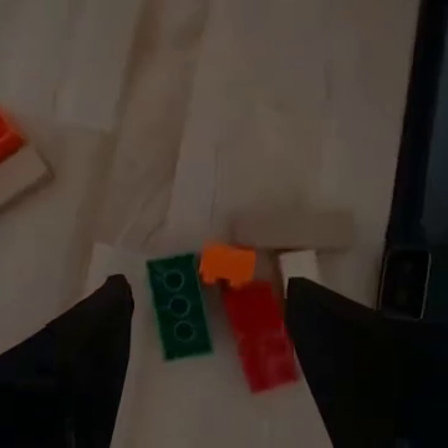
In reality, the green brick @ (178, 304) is 1.2 inches wide.
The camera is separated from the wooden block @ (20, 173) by 10.8 inches.
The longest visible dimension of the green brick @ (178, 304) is 2.4 inches.
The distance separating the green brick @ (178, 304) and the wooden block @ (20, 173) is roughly 5.5 inches.
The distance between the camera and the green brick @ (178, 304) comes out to 9.9 inches.
